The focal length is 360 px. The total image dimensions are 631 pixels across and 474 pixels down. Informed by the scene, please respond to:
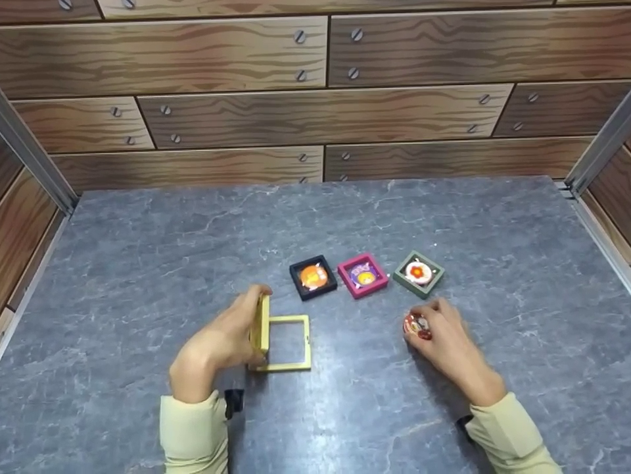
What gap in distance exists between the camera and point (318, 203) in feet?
2.609

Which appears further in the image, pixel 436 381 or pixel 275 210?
pixel 275 210

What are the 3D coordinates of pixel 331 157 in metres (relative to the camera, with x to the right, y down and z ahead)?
(0.034, -0.175, 0.784)

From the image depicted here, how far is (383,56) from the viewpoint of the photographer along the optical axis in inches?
24.22

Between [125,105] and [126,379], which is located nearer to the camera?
[126,379]

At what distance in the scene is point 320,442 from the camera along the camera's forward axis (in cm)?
51.4

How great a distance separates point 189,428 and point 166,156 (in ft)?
1.851

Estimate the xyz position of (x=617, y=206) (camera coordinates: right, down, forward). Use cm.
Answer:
(64.4, -6.6, 78.5)

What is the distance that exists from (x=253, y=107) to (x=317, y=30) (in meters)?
0.184

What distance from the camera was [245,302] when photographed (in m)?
0.500

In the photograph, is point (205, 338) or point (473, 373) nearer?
point (205, 338)

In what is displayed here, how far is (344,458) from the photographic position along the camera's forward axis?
501 millimetres

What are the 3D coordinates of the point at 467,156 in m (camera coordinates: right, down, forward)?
(0.339, -0.181, 0.808)

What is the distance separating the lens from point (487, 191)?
82.6cm

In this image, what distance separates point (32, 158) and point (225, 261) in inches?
17.59

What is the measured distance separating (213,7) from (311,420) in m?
0.639

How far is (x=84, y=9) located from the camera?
52.4 centimetres

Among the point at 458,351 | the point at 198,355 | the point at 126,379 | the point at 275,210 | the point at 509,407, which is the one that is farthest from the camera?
the point at 275,210

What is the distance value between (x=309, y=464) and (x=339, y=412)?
8.0 centimetres

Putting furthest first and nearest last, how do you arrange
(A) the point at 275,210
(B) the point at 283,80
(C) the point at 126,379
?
1. (A) the point at 275,210
2. (B) the point at 283,80
3. (C) the point at 126,379

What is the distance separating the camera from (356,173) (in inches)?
32.45

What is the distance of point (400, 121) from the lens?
2.366 feet

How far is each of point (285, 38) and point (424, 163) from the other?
16.03 inches
